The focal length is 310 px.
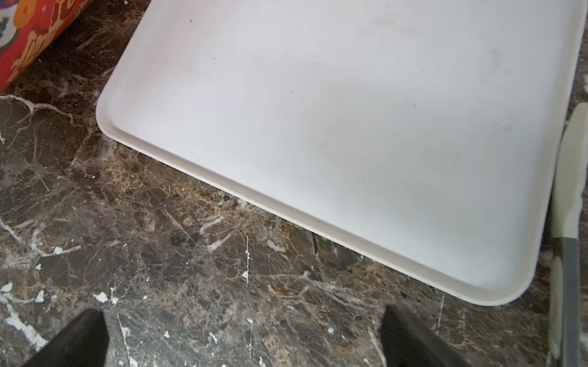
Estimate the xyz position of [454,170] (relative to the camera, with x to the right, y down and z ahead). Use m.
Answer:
(0.121, -0.012, 0.266)

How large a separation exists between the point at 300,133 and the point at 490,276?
0.17 m

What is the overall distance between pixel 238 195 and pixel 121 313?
0.14 m

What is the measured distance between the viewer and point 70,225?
10.78 inches

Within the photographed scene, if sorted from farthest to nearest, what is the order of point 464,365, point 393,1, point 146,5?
point 146,5
point 393,1
point 464,365

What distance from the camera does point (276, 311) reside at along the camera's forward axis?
255mm

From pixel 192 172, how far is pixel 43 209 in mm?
161

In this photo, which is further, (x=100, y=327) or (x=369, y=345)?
(x=369, y=345)

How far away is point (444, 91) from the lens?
27.7 cm

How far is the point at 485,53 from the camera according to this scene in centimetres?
28.1

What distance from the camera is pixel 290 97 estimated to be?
0.931 feet

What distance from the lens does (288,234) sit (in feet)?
0.87

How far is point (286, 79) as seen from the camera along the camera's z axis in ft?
0.94

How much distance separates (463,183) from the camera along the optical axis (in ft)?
0.86

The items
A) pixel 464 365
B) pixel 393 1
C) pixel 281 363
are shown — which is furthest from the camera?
pixel 393 1

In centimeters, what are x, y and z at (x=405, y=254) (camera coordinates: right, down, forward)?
(8.0, 4.8, 25.6)

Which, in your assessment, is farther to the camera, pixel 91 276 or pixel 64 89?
pixel 64 89

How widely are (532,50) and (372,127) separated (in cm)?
14.1

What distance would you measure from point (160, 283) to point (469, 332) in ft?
0.77

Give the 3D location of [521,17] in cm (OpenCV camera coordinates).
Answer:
(19.0, -13.4, 28.4)

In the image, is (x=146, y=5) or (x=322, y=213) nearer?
(x=322, y=213)

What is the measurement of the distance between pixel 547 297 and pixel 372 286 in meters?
0.11

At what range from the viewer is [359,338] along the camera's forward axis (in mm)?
250
